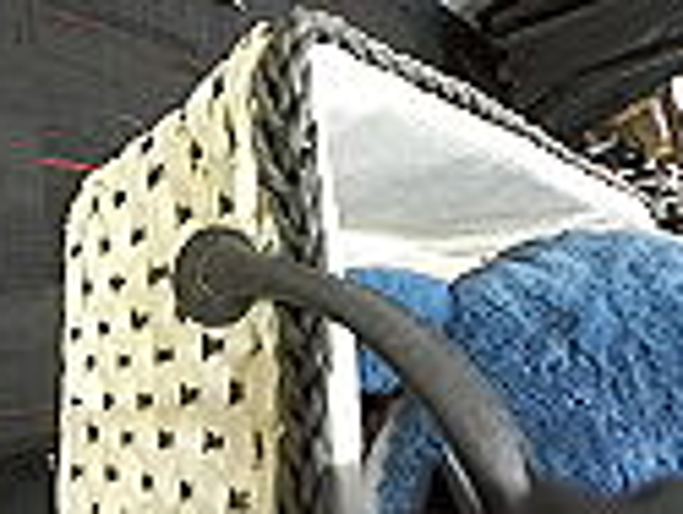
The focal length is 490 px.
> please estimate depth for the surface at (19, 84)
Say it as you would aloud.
Ninety-four centimetres.
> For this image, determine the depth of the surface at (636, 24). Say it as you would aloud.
One hundred thirty-one centimetres.
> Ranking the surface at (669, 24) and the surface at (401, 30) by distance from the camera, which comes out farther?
The surface at (401, 30).
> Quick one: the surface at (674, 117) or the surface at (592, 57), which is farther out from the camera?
The surface at (674, 117).
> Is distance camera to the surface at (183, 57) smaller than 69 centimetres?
No.
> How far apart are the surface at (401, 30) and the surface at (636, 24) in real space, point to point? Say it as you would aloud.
Eighty-two centimetres.
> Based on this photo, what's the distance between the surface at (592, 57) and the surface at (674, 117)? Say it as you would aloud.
Fifty-five centimetres.
